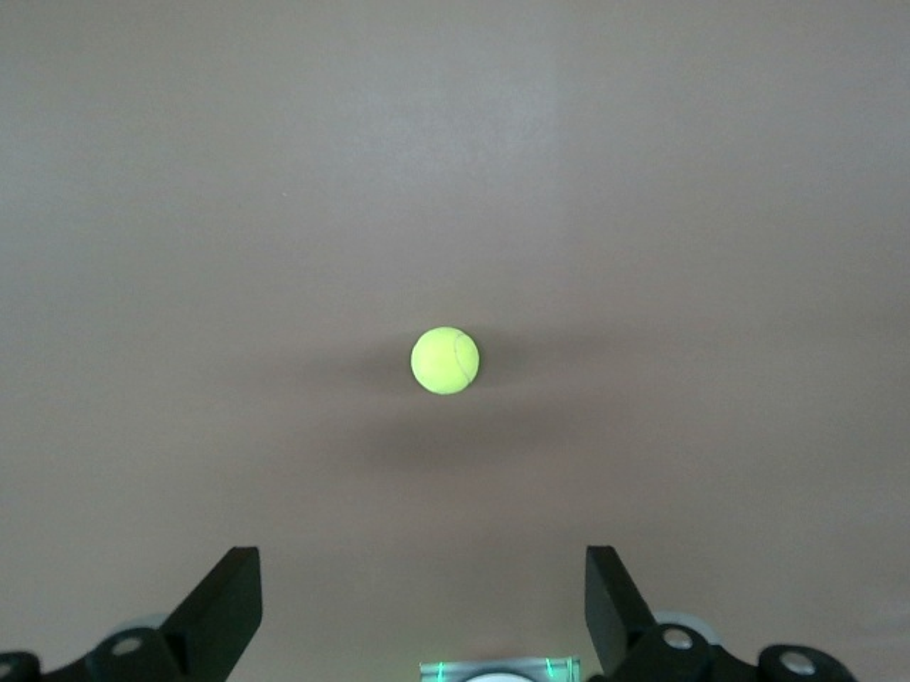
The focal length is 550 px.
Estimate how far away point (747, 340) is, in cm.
57.7
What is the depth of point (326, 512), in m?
0.62
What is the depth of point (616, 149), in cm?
53.4
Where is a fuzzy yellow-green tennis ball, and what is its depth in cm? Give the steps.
Location: (444, 355)
Edges: (411, 360), (478, 360)
Size in the image = 478 - 411 = 67 px
Physical size: about 6.7 cm
Distance from the camera = focal length * physical size / size in the image = 550 * 6.7 / 67 = 55.0 cm
